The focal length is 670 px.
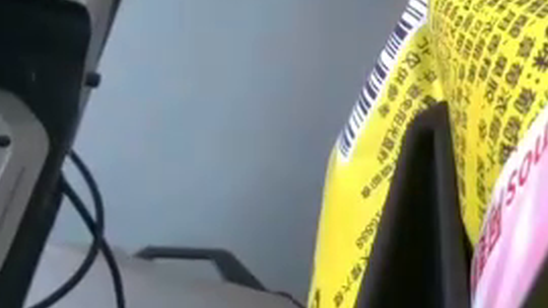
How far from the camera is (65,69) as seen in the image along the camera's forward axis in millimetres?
434

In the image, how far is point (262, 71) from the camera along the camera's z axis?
158.8 cm

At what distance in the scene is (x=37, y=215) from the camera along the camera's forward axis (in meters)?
0.382

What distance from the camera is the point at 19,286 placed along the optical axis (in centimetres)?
36.4

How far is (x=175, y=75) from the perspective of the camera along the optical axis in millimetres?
1597

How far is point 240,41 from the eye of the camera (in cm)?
166.2

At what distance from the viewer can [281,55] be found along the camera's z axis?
5.245ft

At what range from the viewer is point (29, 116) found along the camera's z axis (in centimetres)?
40.7

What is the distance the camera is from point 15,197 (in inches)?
14.55
